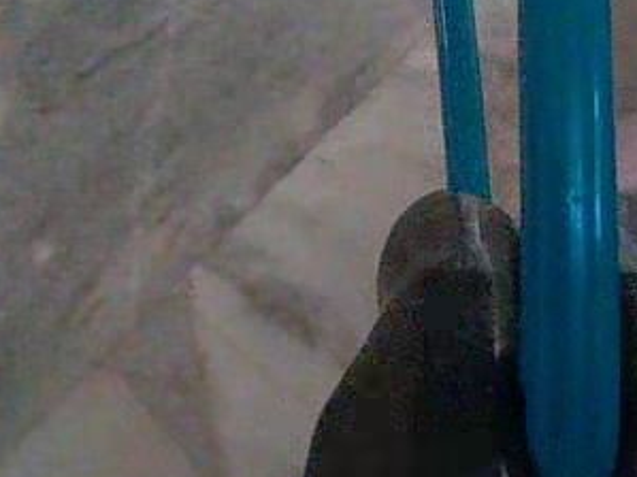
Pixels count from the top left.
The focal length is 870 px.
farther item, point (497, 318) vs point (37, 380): Point (37, 380).
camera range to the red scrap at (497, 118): Not in this picture.
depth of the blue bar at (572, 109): 6 cm.
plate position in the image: Not in frame.
